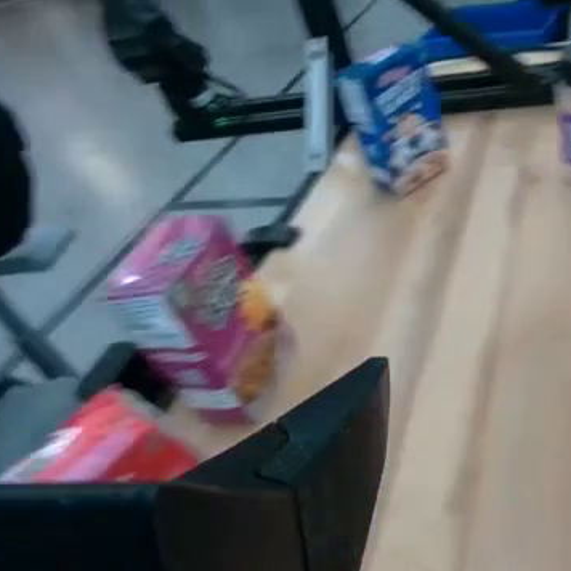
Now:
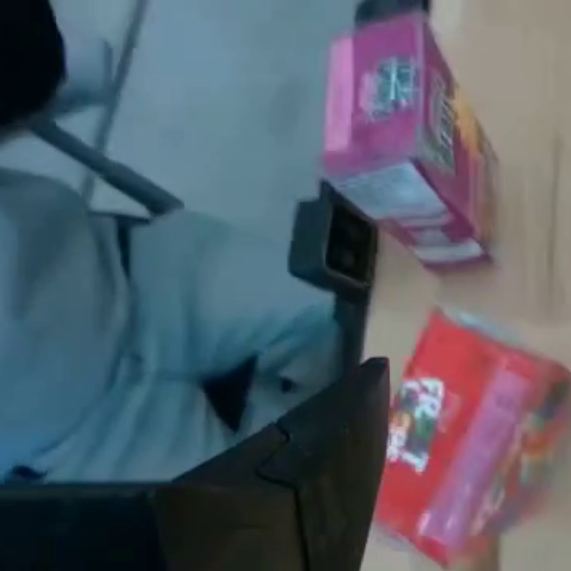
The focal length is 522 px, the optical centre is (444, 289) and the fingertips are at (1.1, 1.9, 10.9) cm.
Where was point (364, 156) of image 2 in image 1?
[139, 287]
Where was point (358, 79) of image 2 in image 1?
[162, 243]
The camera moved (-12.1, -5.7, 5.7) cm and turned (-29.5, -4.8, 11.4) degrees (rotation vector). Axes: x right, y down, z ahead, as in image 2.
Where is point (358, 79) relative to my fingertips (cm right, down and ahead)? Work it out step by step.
Match in image 1: (162, 243)
Lens distortion: small
Corrected for the turn = (162, 243) rotated by (29.5, 4.8, -11.4) degrees = (143, 8)
Parallax in x = 143 - 358 = -215 px
Pixels from centre = 143 - 444 = -301 px
Depth = (focal length · move right - pixels from centre · move ahead) / parallax = (522 · (-12.1) - (-301) · 5.7) / (-215) = (-6316.2 - (-1715.7)) / (-215) = -4600.5 / (-215) = 21.4 cm
Right of the camera = (x - centre x) · depth / focal length = (358 - 444) · 21.4 / 522 = -3.5 cm
Down from the camera = (y - centre y) · depth / focal length = (79 - 289) · 21.4 / 522 = -8.6 cm
Offset = (right, down, depth) - fingertips = (-3.5, -8.6, 21.4) - (1.1, 1.9, 10.9) = (-4.6, -10.5, 10.5) cm
Is that point where the fingertips would close? no
